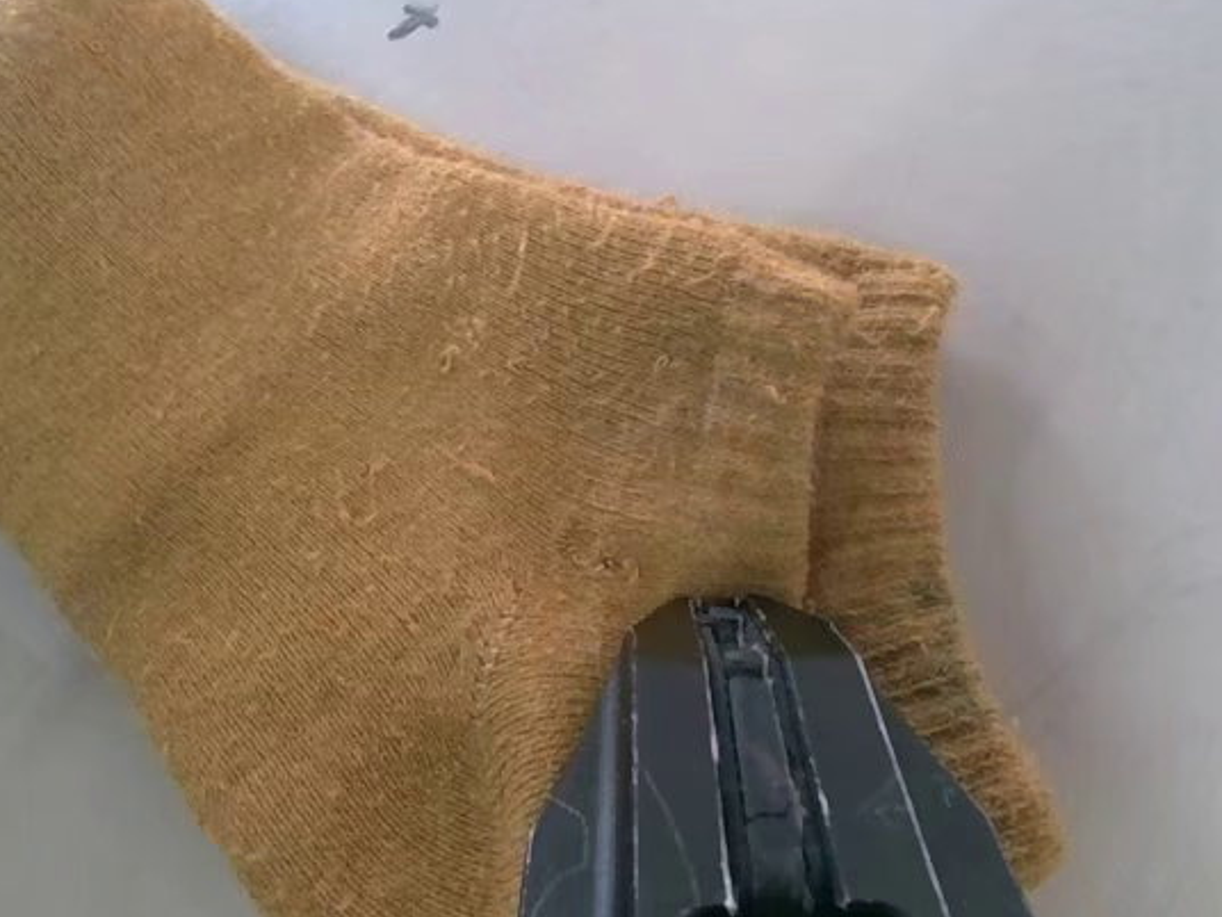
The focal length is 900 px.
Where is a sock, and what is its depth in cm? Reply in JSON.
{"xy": [352, 418], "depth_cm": 10.6}
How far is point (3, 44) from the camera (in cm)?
11.6
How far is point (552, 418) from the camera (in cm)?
9.9
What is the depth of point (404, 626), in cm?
9.8
